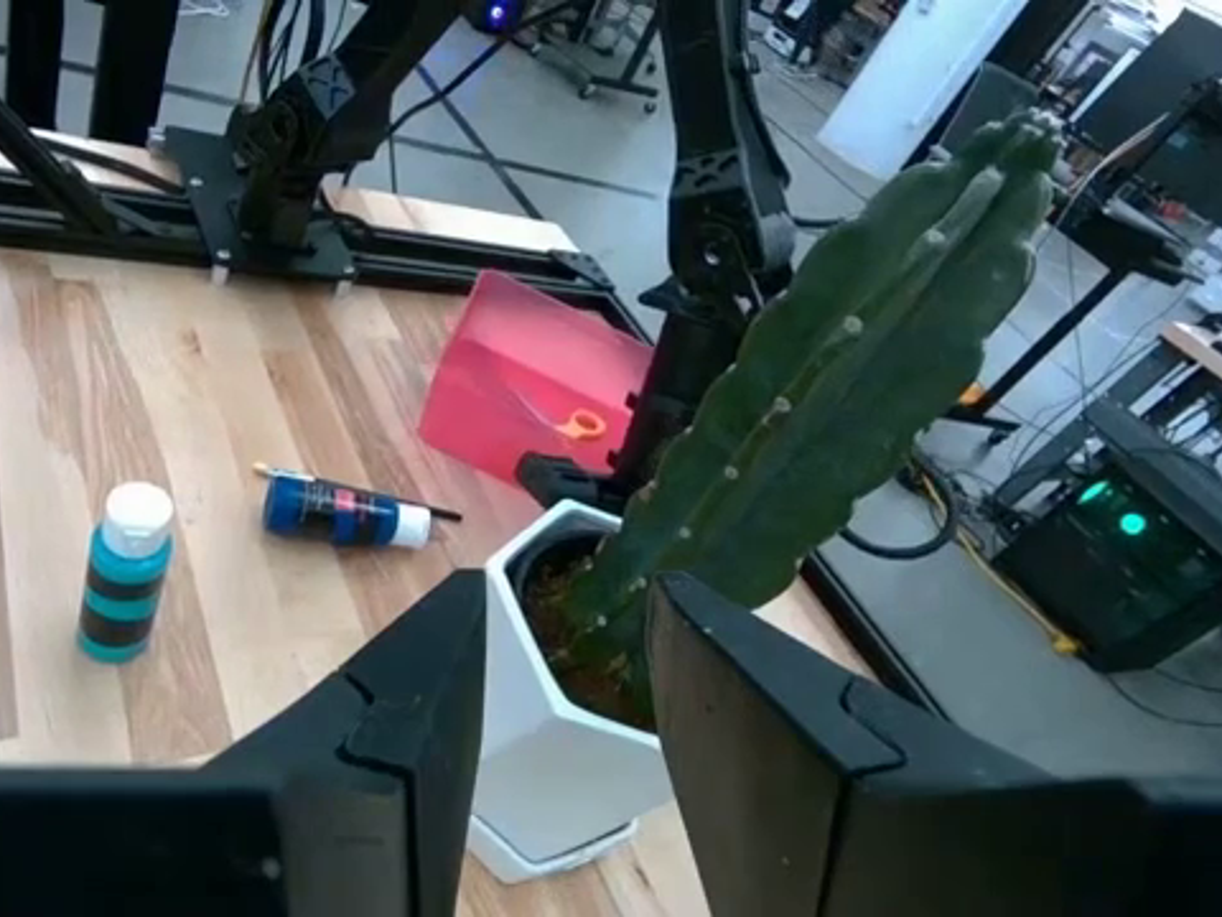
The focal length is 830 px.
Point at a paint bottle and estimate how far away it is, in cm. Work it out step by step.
Pixel: (131, 546)
Opposite edges: (90, 562), (161, 582)
Span in pixels = sqrt((161 - 90)^2 + (582 - 562)^2) = 74 px
True span ≈ 3.1 cm
Distance from the camera = focal length * true span / span in pixels = 830 * 3.1 / 74 = 34.8 cm
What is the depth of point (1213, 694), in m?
2.776
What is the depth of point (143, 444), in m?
0.510
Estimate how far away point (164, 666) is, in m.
0.414
